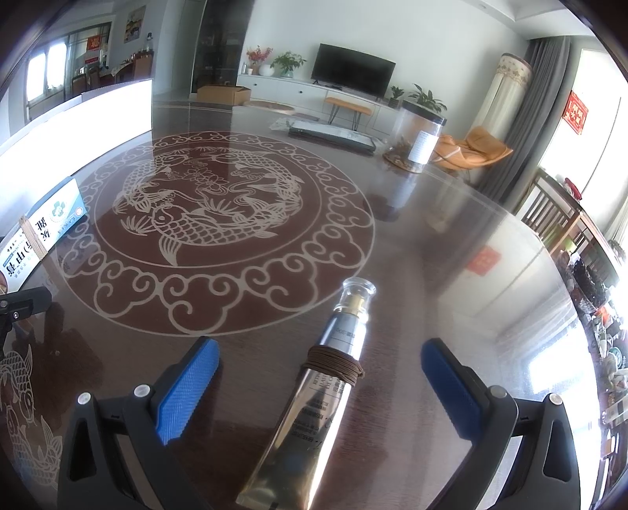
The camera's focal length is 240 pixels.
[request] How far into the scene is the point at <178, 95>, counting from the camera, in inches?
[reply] It's roughly 98.2 inches from the lens.
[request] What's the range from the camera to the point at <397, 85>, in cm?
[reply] About 201.4 centimeters.
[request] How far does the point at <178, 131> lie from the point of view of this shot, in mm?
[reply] Approximately 310 millimeters.
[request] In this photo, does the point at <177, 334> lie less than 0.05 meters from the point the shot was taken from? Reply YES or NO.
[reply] NO
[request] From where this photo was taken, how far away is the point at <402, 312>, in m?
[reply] Its depth is about 0.169 meters.
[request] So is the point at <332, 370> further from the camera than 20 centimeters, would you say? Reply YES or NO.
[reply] NO
